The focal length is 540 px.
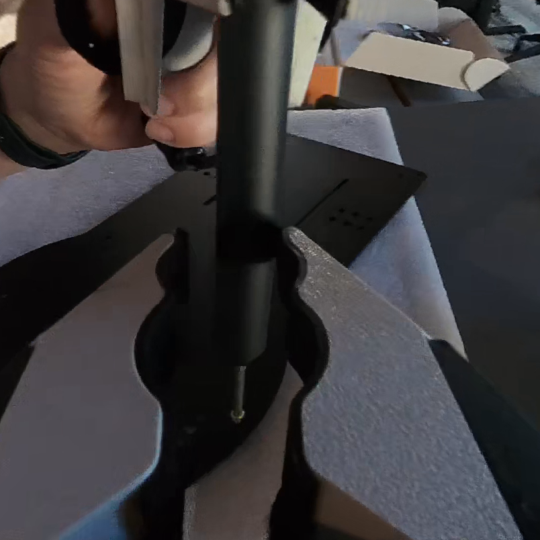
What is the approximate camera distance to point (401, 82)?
128.5 cm

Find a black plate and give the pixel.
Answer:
[15, 341]

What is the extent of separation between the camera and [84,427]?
0.252 feet

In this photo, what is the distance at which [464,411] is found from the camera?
0.082m

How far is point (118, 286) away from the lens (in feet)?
0.354

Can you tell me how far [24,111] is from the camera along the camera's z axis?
238 mm

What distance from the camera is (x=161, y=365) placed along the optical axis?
0.102m

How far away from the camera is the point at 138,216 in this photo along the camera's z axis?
11.83 inches

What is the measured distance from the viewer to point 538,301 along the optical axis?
26.0cm
